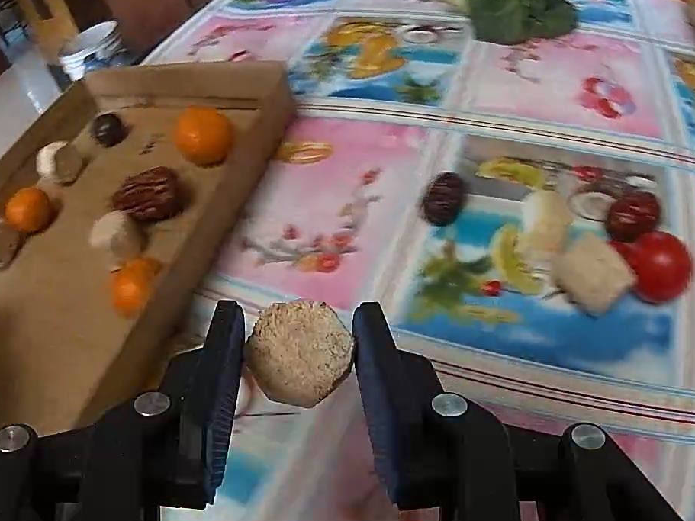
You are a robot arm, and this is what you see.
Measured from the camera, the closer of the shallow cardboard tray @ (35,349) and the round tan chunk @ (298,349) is the round tan chunk.
